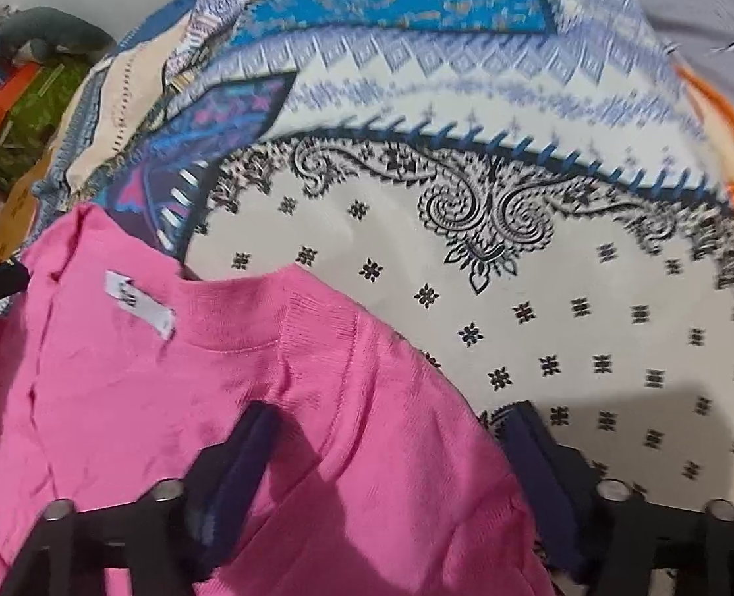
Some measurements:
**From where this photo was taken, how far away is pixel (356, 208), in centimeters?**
About 14.2 centimeters from the camera.

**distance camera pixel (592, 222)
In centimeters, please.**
I'd estimate 12.8 centimeters.

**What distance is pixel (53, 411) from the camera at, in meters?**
Maybe 0.141 meters.

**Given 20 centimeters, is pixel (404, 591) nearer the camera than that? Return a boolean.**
True

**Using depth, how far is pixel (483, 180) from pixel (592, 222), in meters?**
Just about 0.043 meters.

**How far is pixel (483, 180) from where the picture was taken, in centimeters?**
Pixel (483, 180) sits about 13.8 centimeters away.

